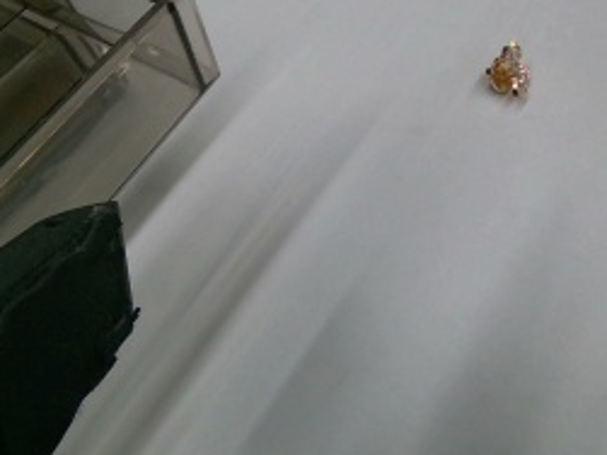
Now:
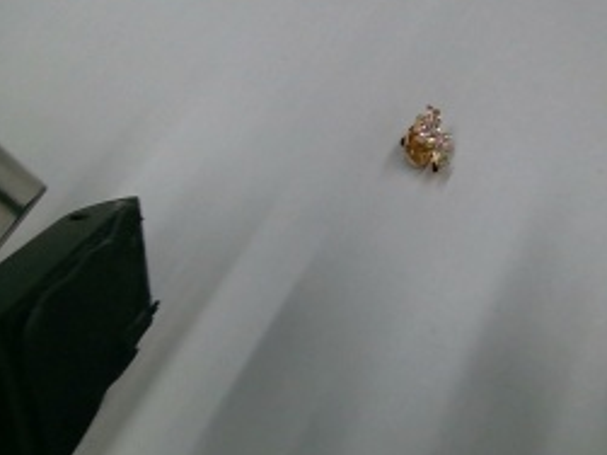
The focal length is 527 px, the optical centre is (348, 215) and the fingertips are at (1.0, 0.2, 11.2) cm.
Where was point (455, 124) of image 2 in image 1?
[534, 57]
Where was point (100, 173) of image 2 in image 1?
[228, 96]
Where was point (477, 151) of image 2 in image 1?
[553, 79]
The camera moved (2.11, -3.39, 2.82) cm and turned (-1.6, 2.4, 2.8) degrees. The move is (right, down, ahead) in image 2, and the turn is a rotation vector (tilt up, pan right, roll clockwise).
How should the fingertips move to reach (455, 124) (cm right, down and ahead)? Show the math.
Match in image 1: (534, 57)
Lens distortion: small
Corrected for the turn = (534, 57) rotated by (1.6, -2.4, -2.8) degrees = (503, 35)
Parallax in y = 35 − 124 = -89 px
Pixels from centre = 35 − 215 = -180 px
Depth = (focal length × move down − pixels from centre × move ahead) / parallax = (527 × (-3.39) − (-180) × 2.82) / (-89) = (-1786.53 − (-507.6)) / (-89) = -1278.93 / (-89) = 14.4 cm
Right of the camera = (x − centre x) × depth / focal length = (455 − 348) × 14.4 / 527 = 2.9 cm
Down from the camera = (y − centre y) × depth / focal length = (124 − 215) × 14.4 / 527 = -2.5 cm
Offset = (right, down, depth) − fingertips = (2.9, -2.5, 14.4) − (1.0, 0.2, 11.2) = (1.9, -2.7, 3.2) cm
If I closed now, would that point be between the fingertips? no
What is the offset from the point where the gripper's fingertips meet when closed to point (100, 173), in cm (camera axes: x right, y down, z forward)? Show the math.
Match in image 1: (228, 96)
Lens distortion: small
Corrected for the turn = (228, 96) rotated by (1.6, -2.4, -2.8) degrees = (198, 86)
Parallax in x = 198 − 100 = 98 px
Pixels from centre = 198 − 348 = -150 px
Depth = (focal length × move right − pixels from centre × move ahead) / parallax = (527 × 2.11 − (-150) × 2.82) / 98 = (1111.97 − (-423)) / 98 = 1534.97 / 98 = 15.7 cm
Right of the camera = (x − centre x) × depth / focal length = (100 − 348) × 15.7 / 527 = -7.4 cm
Down from the camera = (y − centre y) × depth / focal length = (173 − 215) × 15.7 / 527 = -1.3 cm
Offset = (right, down, depth) − fingertips = (-7.4, -1.3, 15.7) − (1.0, 0.2, 11.2) = (-8.4, -1.5, 4.5) cm
If I closed now, would that point be between the fingertips? no
